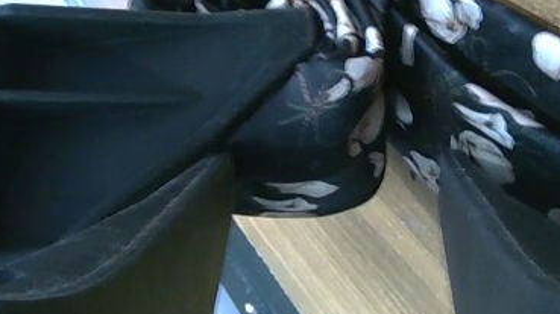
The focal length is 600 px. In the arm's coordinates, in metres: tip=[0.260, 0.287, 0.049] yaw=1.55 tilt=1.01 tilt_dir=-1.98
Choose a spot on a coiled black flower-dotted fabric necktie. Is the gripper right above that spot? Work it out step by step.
Coiled black flower-dotted fabric necktie: pixel (425, 67)
Going straight down, the gripper lands at: (341, 160)
Offset right in the image ~ 0.006 m
Offset up in the image ~ 0.023 m
Image right, in the arm's axes = (cos(yaw), sin(yaw)) = (cos(1.55), sin(1.55)) = (0.021, 1.000)
Image up, in the arm's axes = (-sin(yaw), cos(yaw)) = (-1.000, 0.021)
Move = offset right * image right + offset up * image up = 0.006 * (0.021, 1.000) + 0.023 * (-1.000, 0.021) = (-0.023, 0.006) m
Goal = tip + move = (0.260, 0.287) + (-0.023, 0.006) = (0.237, 0.293) m
Length of the move = sqrt((-0.023)**2 + 0.006**2) = 0.024 m
Lined up (within 0.02 m)? 0.024 >= 0.02, so no
